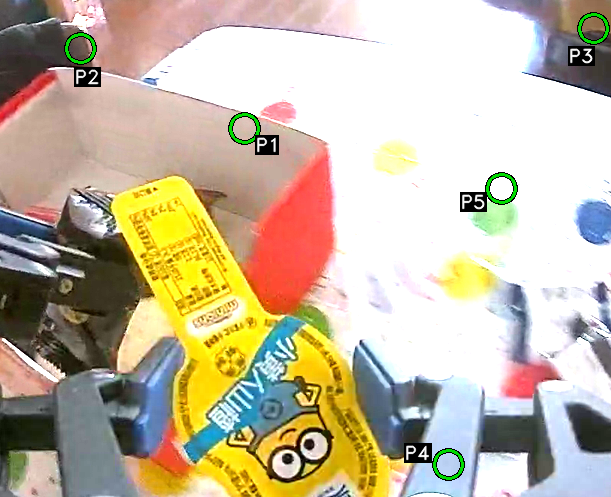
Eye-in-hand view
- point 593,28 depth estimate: 166 centimetres
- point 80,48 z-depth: 73 centimetres
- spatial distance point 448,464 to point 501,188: 43 centimetres
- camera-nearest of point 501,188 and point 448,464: point 448,464
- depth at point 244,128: 38 centimetres
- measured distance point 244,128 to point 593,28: 180 centimetres
